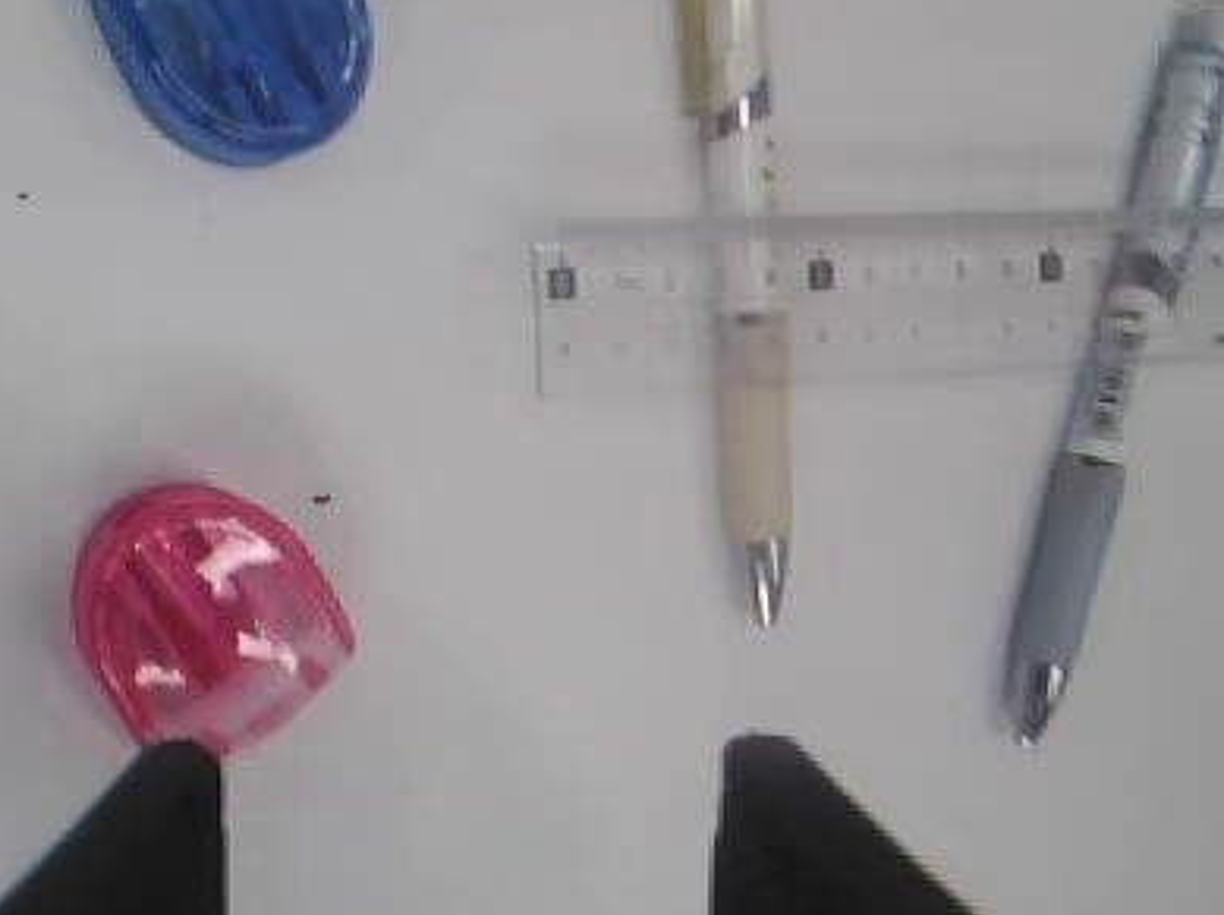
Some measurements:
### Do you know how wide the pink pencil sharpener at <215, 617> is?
about 4 centimeters

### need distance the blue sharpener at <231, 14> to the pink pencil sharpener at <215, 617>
about 9 centimeters

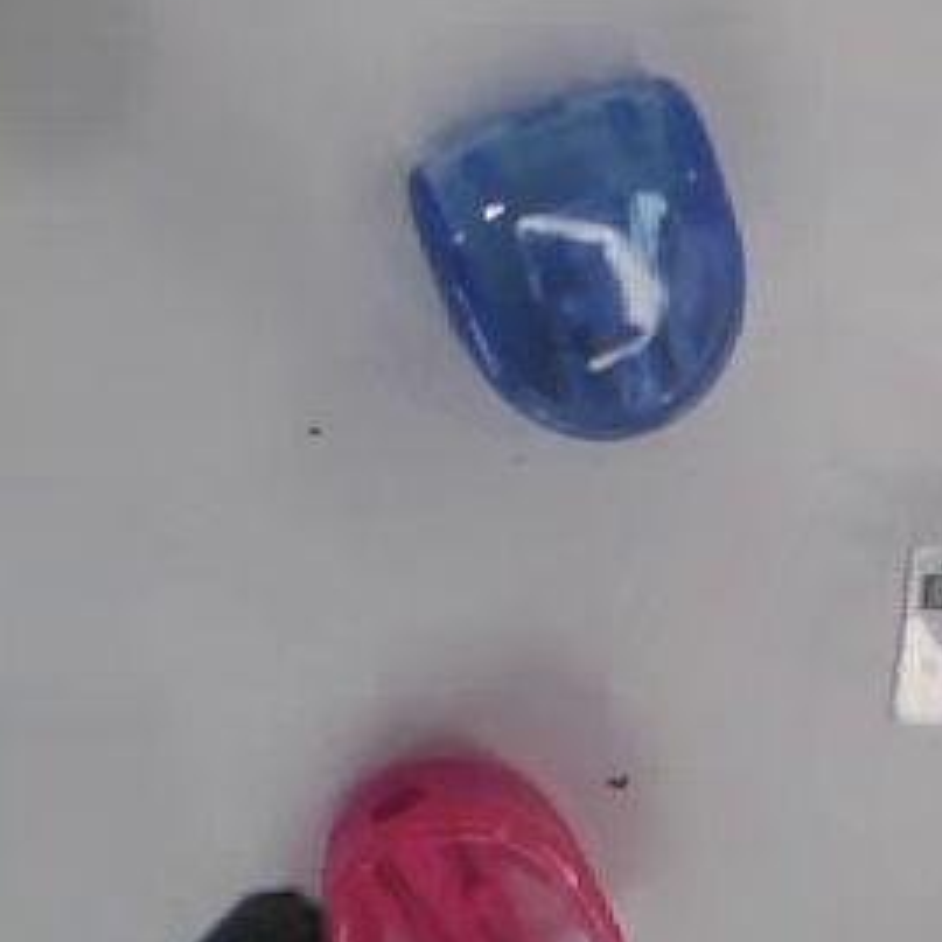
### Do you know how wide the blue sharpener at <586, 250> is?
about 4 centimeters

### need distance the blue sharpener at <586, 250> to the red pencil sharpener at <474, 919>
about 9 centimeters

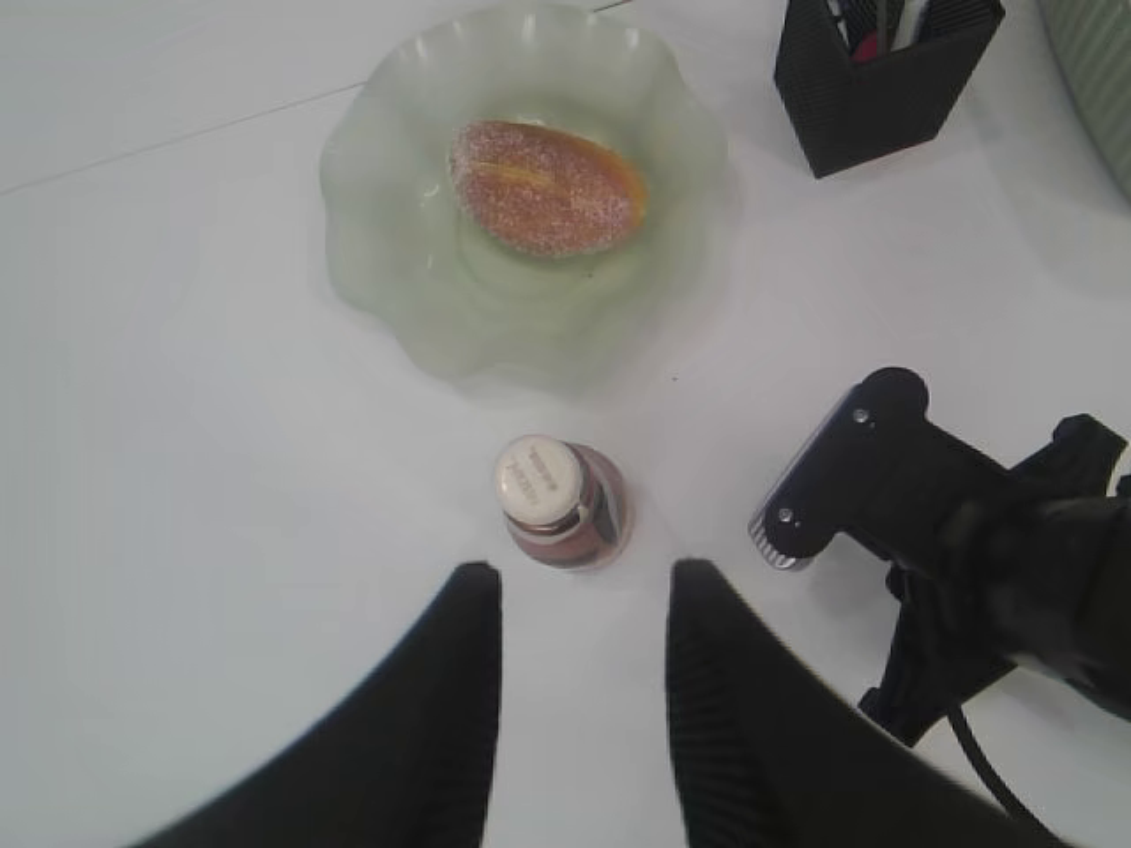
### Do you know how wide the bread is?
about 7 centimeters

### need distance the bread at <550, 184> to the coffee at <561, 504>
about 20 centimeters

